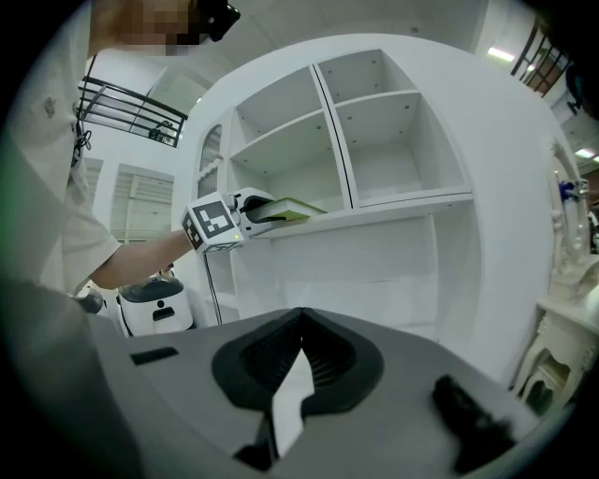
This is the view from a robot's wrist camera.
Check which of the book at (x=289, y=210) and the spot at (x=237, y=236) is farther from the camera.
The book at (x=289, y=210) is the more distant one.

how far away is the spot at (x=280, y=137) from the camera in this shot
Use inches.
Roughly 17.0 in from the viewpoint.

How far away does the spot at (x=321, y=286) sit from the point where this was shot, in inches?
22.9 in from the camera.

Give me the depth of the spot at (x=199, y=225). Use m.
It's about 0.173 m away.

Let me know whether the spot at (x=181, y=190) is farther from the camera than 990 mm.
yep

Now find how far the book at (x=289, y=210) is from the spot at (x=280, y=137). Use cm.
roughly 33.3 cm

